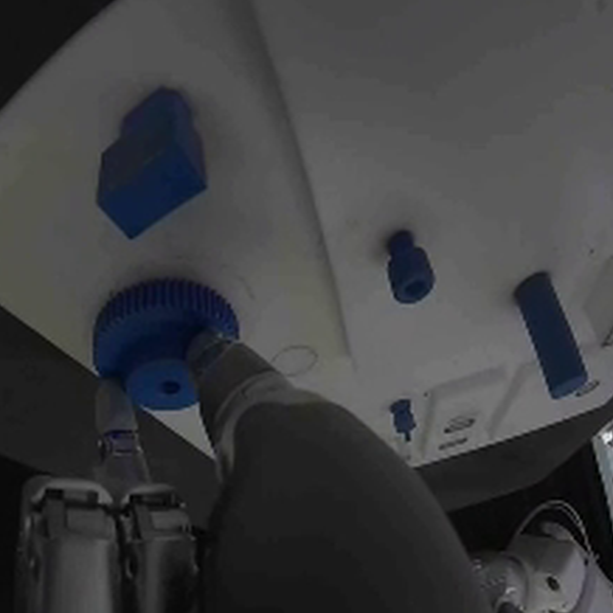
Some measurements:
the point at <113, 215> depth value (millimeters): 75
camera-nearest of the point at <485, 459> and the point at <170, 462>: point at <170, 462>
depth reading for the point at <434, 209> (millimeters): 116
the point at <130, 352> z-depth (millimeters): 133
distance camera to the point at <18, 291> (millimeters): 111
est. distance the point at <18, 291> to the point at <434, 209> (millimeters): 141
